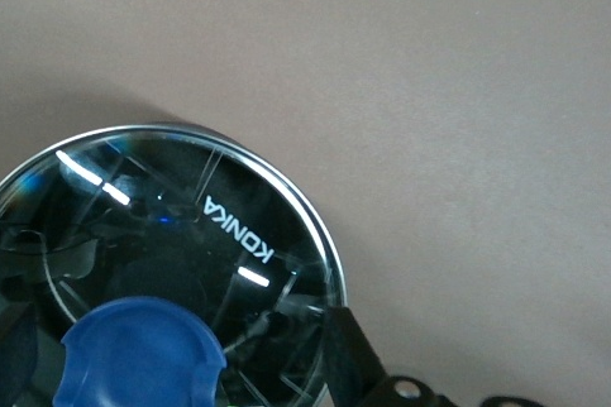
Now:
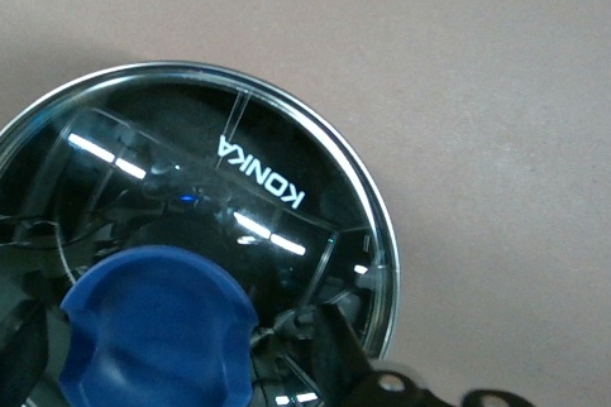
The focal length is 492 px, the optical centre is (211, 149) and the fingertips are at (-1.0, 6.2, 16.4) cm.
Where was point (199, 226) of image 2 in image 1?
[175, 252]
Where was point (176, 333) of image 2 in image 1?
[155, 370]
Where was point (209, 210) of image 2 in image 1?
[184, 234]
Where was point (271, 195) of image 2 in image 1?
[245, 248]
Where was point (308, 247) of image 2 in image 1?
[272, 279]
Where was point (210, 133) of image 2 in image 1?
[194, 168]
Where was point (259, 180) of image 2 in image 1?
[237, 237]
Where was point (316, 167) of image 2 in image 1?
[286, 224]
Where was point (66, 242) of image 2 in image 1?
[50, 250]
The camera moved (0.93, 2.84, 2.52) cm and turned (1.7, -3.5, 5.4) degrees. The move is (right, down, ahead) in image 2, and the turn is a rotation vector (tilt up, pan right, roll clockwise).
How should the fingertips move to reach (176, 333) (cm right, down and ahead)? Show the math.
In image 1: (155, 370)
Lens distortion: small
Without the rotation = (155, 370) rotated by (-1.7, 3.5, -5.4) degrees = (207, 390)
Shift in y = 390 - 333 = 57 px
Pixels from centre = 390 - 149 = 241 px
Depth = (focal length · move down - pixels from centre · move ahead) / shift = (492 · 2.84 - 241 · 2.52) / 57 = (1397.28 - 607.32) / 57 = 789.96 / 57 = 13.9 cm
Right of the camera = (x - centre x) · depth / focal length = (176 - 211) · 13.9 / 492 = -1.0 cm
Down from the camera = (y - centre y) · depth / focal length = (333 - 149) · 13.9 / 492 = 5.2 cm
Offset = (right, down, depth) - fingertips = (-1.0, 5.2, 13.9) - (-1.0, 6.2, 16.4) = (0.0, -1.0, -2.5) cm
Between the fingers? maybe
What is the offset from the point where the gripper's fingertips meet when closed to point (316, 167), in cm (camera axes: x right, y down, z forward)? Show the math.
In image 1: (286, 224)
Lens distortion: small
Without the rotation = (286, 224) rotated by (-1.7, 3.5, -5.4) degrees = (325, 231)
Shift in y = 231 - 167 = 64 px
Pixels from centre = 231 - 149 = 82 px
Depth = (focal length · move down - pixels from centre · move ahead) / shift = (492 · 2.84 - 82 · 2.52) / 64 = (1397.28 - 206.64) / 64 = 1190.64 / 64 = 18.6 cm
Right of the camera = (x - centre x) · depth / focal length = (316 - 211) · 18.6 / 492 = 4.0 cm
Down from the camera = (y - centre y) · depth / focal length = (167 - 149) · 18.6 / 492 = 0.7 cm
Offset = (right, down, depth) - fingertips = (4.0, 0.7, 18.6) - (-1.0, 6.2, 16.4) = (5.0, -5.5, 2.2) cm
Between the fingers? no
